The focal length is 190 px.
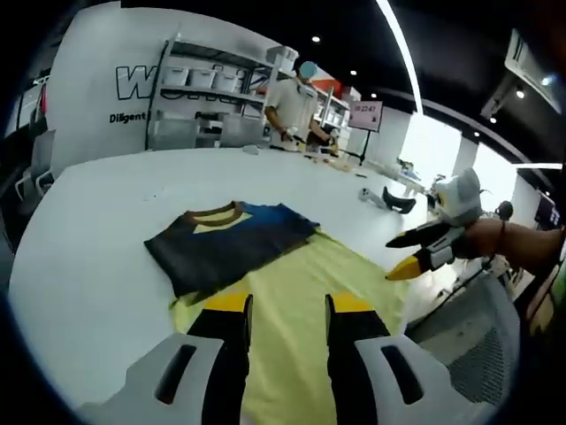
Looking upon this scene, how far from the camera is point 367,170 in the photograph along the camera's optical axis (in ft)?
5.529

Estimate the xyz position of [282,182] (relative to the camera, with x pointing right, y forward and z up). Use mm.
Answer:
(-20, 705, 110)

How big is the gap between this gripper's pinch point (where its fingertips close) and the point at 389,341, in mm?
84

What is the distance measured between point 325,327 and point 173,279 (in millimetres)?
210

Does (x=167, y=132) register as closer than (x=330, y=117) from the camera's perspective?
Yes

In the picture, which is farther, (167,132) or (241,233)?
(167,132)

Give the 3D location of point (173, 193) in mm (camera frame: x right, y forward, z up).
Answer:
(-309, 441, 50)

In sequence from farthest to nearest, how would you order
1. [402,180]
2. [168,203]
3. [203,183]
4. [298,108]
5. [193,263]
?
[402,180]
[298,108]
[203,183]
[168,203]
[193,263]

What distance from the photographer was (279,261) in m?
0.316

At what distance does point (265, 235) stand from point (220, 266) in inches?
4.78

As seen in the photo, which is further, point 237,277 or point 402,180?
point 402,180

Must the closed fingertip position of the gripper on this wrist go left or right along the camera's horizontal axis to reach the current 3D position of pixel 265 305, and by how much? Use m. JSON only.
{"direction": "left", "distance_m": 0.026}

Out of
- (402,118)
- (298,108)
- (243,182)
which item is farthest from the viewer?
(402,118)

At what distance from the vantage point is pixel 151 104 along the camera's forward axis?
5.448 feet

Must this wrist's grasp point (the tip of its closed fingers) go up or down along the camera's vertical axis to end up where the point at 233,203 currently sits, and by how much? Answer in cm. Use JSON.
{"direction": "up", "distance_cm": 7.2}

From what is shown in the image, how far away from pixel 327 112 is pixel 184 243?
3872mm

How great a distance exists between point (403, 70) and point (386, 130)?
7.321ft

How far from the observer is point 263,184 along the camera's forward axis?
64.3cm

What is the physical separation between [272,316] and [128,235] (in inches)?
11.72

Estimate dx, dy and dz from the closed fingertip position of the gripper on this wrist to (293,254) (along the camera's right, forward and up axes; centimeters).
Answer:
(1.3, 21.8, -2.8)

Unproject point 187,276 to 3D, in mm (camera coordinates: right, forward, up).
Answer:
(-134, 216, -86)

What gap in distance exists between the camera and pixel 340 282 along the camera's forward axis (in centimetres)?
29.8

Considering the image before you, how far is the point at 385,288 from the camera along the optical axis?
0.299 metres

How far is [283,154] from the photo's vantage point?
1.312 meters

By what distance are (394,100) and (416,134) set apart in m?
1.224

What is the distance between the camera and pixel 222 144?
6.682 feet

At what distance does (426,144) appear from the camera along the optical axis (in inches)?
159.40
